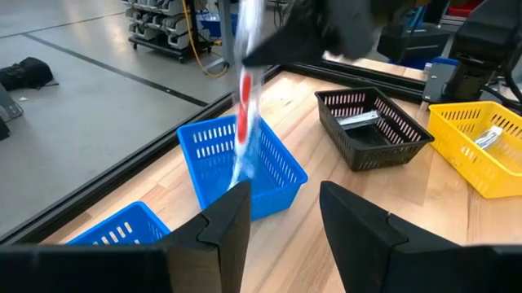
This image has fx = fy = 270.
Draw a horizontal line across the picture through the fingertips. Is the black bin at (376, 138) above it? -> Yes.
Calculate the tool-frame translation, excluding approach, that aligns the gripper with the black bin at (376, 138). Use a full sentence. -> The alignment correction needed for the black bin at (376, 138) in the gripper's own frame is 17.1 cm to the right and 7.3 cm down.
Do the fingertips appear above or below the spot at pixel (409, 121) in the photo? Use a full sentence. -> The fingertips appear below the spot at pixel (409, 121) in the photo.
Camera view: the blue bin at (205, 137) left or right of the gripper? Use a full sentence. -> To grasp the blue bin at (205, 137), the jaws have to slide left.
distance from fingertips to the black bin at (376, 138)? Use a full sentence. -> Measured at the fingertips, my distance to the black bin at (376, 138) is 36.0 cm.
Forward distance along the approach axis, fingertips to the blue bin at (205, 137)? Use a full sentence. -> The blue bin at (205, 137) lies ahead of the gripper tips, along the gripper axis, by 24.9 cm.
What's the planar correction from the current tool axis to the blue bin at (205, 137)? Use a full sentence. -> The in-plane displacement from the gripper axis to the blue bin at (205, 137) amounts to 8.9 cm to the left and 5.3 cm down.
